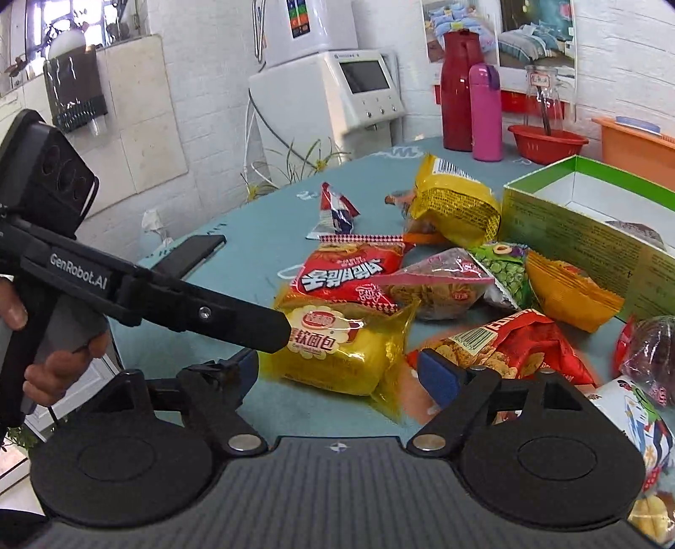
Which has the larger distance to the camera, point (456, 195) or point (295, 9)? Point (295, 9).
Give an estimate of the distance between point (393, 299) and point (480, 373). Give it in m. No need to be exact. Approx. 0.12 metres.
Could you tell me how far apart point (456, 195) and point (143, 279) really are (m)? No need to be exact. Approx. 0.23 metres.
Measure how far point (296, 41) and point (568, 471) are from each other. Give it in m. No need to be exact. Approx. 0.96 metres.
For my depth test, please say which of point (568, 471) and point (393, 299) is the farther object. Point (393, 299).
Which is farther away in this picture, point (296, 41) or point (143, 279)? Point (296, 41).
